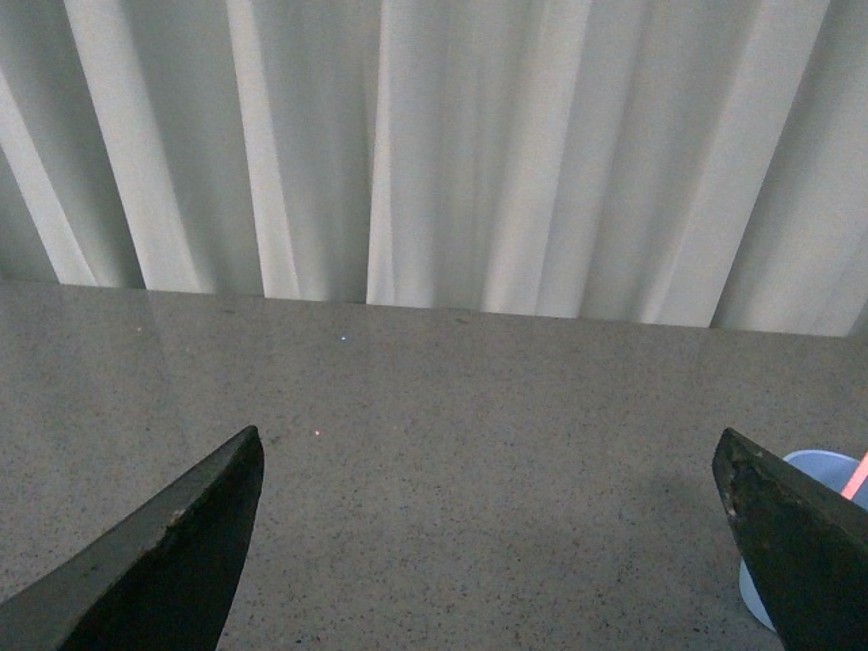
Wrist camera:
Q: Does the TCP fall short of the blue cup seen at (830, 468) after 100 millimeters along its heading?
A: Yes.
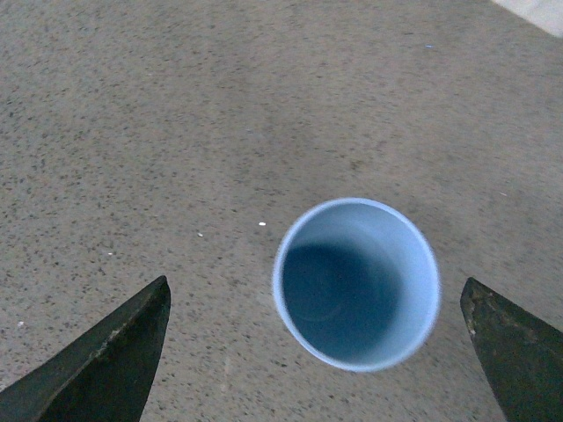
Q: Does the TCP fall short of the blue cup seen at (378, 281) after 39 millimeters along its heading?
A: Yes.
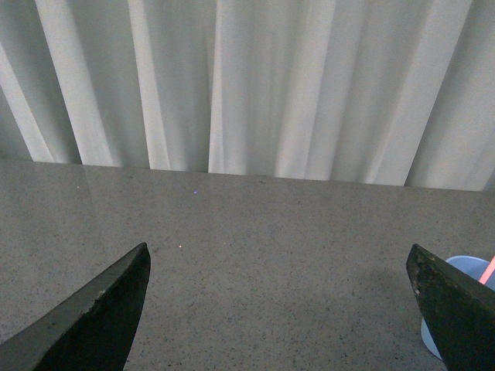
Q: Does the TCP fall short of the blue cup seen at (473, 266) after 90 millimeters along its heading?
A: Yes.
